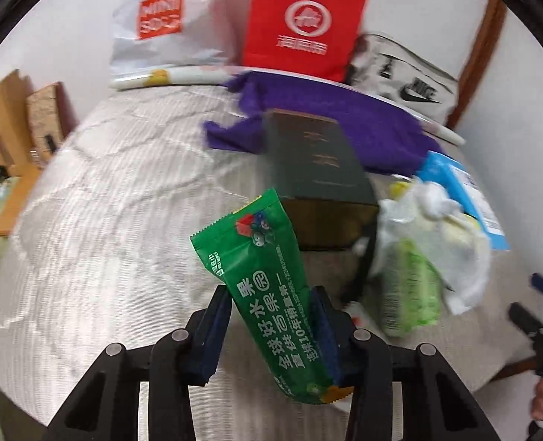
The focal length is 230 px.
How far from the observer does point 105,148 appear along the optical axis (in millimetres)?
225

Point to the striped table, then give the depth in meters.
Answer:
(106, 235), 0.161 meters

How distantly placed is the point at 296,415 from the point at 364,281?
0.356ft

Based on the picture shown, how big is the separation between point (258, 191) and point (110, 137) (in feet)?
0.727

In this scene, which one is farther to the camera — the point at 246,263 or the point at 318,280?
the point at 318,280

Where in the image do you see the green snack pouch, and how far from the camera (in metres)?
(270, 303), 0.103 metres

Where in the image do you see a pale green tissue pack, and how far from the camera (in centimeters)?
(408, 291), 13.7 centimeters

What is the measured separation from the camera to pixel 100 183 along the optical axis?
0.633 feet

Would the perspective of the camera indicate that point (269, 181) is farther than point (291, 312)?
Yes

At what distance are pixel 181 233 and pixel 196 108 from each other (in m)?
0.221

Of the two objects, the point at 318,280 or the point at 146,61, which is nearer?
the point at 318,280

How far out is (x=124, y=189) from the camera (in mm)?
194

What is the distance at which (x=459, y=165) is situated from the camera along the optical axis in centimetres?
25.1

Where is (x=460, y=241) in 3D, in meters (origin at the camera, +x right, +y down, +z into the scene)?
(0.155, 0.014, 0.139)

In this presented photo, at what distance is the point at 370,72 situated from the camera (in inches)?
16.36

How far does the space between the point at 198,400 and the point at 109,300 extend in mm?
96

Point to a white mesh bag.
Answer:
[434,235]

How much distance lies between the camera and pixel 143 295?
0.140 meters

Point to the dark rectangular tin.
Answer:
[319, 183]

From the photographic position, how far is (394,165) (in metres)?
0.267

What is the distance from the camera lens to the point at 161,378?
0.168ft

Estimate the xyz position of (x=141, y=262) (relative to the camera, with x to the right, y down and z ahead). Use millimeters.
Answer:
(-101, 31, 154)
